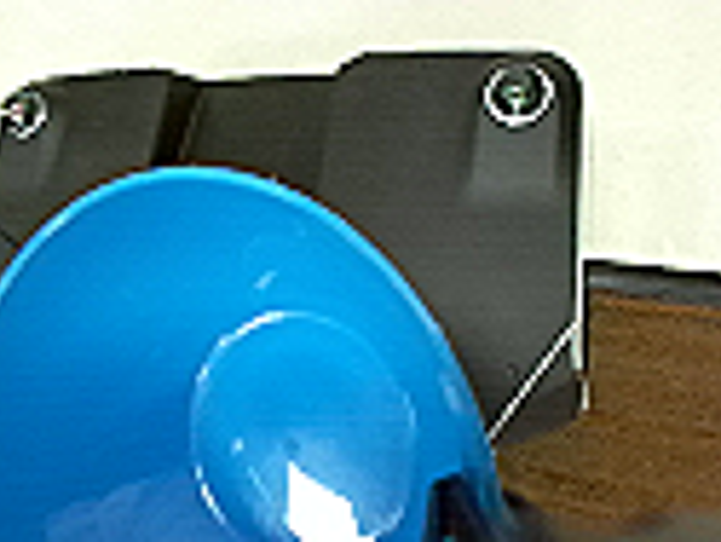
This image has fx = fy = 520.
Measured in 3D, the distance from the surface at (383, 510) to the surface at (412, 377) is 50 millimeters.
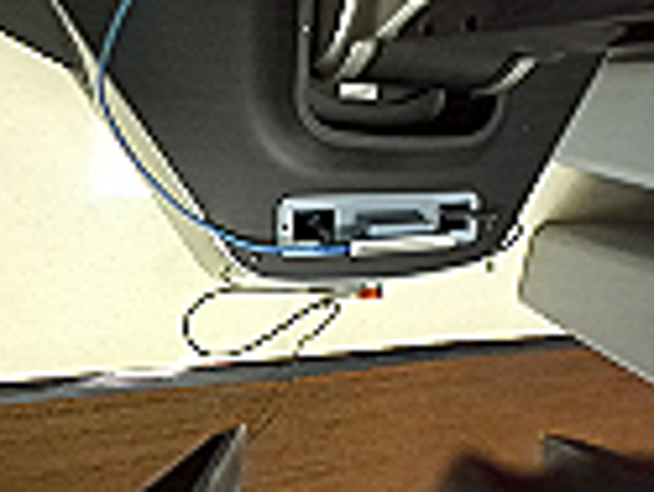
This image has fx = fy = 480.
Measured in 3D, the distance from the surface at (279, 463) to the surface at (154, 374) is 321 millimeters.
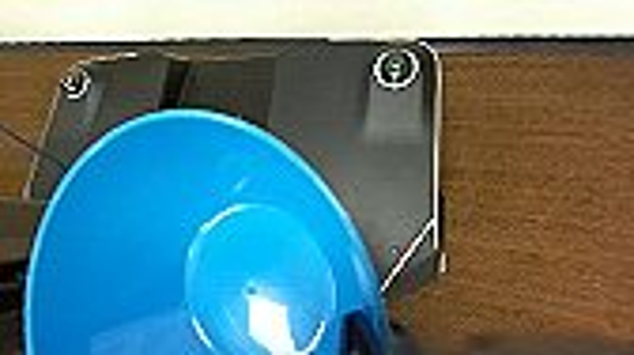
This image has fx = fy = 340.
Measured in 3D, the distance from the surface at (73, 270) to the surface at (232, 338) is 87 millimeters.
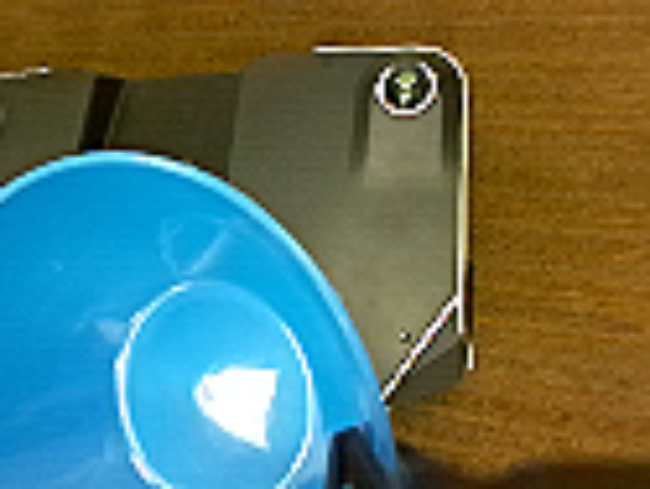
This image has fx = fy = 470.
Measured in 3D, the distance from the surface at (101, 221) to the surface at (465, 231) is 334 millimeters.
